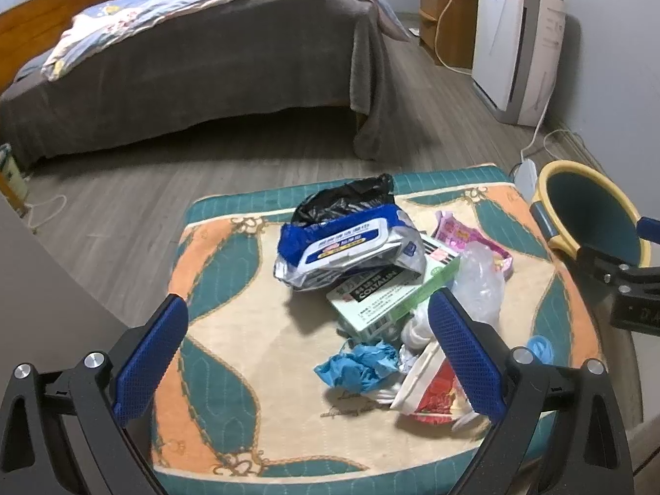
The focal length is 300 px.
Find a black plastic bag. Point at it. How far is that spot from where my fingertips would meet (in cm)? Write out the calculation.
Where the fingertips would meet: pixel (309, 289), depth ≈ 13.1 cm
Black plastic bag: pixel (364, 194), depth ≈ 36.0 cm
Ahead = object depth − fingertip depth = 36.0 − 13.1 = 22.9 cm
Right of the fingertips ≈ 6.7 cm
Down from the fingertips ≈ -5.6 cm
Straight-line distance = √(ahead² + right² + down²) = √(22.9² + 6.7² + (-5.6)²) = 24.5 cm
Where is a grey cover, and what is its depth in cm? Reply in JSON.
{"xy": [307, 48], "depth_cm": 70.6}
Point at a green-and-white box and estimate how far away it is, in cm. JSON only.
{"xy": [375, 299], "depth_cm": 26.6}
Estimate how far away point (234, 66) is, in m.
0.76
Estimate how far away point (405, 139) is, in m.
0.92
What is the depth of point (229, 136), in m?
1.03
